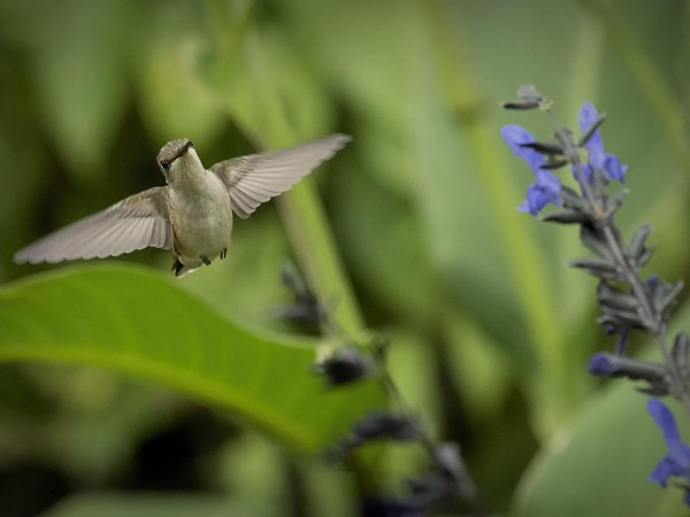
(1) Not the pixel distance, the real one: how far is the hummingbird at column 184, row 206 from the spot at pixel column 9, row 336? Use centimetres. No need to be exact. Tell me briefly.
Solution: They're about 19 cm apart.
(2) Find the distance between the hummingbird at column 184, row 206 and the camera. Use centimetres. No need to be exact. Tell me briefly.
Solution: That's 44 cm.
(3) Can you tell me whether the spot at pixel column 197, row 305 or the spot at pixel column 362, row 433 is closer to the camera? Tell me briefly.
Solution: Going with the spot at pixel column 362, row 433.
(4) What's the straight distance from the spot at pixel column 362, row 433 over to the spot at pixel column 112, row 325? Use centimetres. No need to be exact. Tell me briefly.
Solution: 13 cm
